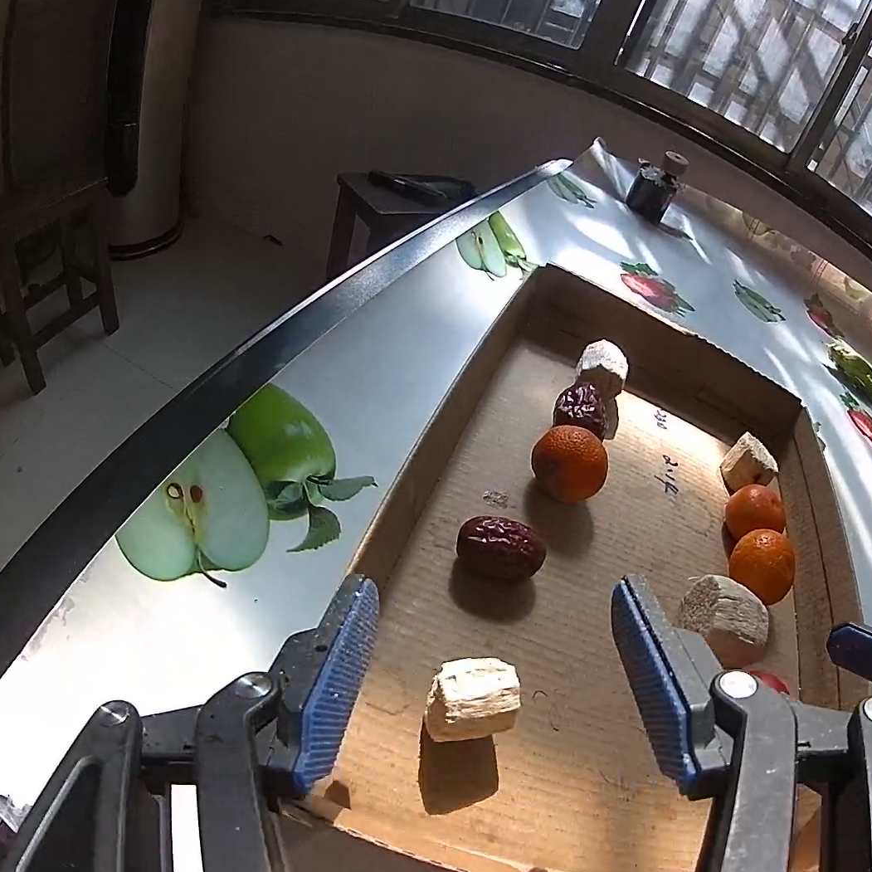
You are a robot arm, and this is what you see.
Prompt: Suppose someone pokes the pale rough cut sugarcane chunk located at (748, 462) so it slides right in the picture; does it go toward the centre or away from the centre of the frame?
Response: away from the centre

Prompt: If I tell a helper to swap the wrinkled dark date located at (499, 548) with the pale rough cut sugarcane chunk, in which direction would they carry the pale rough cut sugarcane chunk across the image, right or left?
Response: left

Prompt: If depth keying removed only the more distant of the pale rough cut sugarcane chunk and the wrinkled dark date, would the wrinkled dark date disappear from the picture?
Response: no

